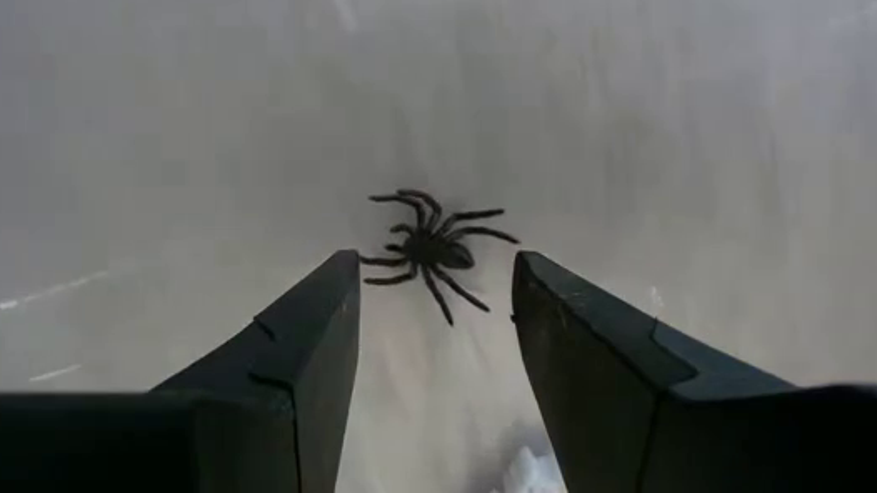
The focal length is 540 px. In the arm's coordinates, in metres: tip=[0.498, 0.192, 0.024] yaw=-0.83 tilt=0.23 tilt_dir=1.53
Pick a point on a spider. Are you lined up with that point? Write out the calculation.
Spider: pixel (432, 250)
Where the gripper would land: (455, 259)
Offset right in the picture ≈ -0.005 m
Offset up in the picture ≈ 0.002 m
Picture right, in the arm's axes = (cos(yaw), sin(yaw)) = (cos(-0.83), sin(-0.83)) = (0.675, -0.738)
Picture up, in the arm's axes = (-sin(yaw), cos(yaw)) = (0.738, 0.675)
Move = offset right × picture right + offset up × picture up = -0.005 × (0.675, -0.738) + 0.002 × (0.738, 0.675) = (-0.002, 0.005) m
Goal = tip + move = (0.498, 0.192) + (-0.002, 0.005) = (0.496, 0.197) m
Length of the move = √((-0.002)² + 0.005²) = 0.005 m
Lined up (within 0.02 m)? 0.005 < 0.02, so yes
